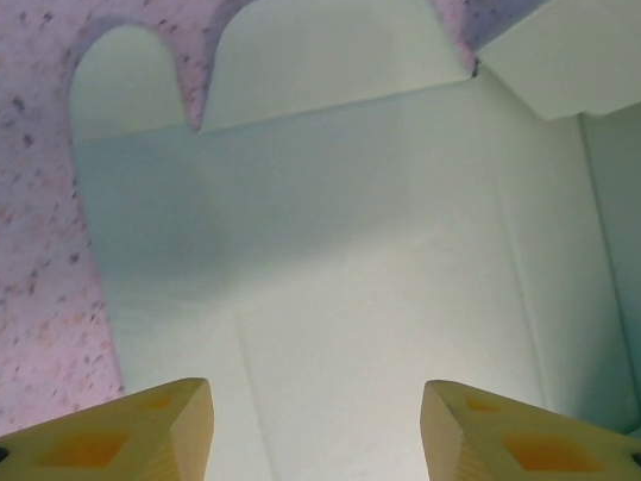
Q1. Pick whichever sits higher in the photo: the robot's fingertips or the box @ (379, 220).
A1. The box @ (379, 220).

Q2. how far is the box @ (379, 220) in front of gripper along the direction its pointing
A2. 8.0 cm forward.

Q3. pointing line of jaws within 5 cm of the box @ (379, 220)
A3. yes

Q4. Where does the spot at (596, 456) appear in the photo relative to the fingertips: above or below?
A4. Below.

